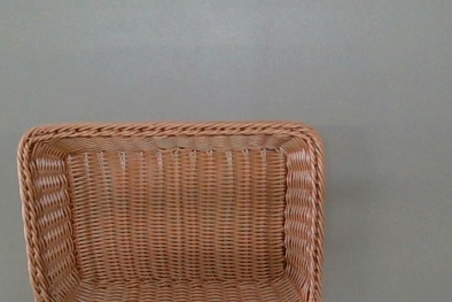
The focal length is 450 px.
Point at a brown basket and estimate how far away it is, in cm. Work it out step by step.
Position in the image: (161, 224)
Endpoints: (25, 223), (322, 223)
Apparent span = 322 - 25 = 297 px
Actual span ~ 33.5 cm
Depth = focal length * actual span / apparent span = 450 * 33.5 / 297 = 50.8 cm
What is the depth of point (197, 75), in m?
0.529
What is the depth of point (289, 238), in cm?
55.3
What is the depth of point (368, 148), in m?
0.543
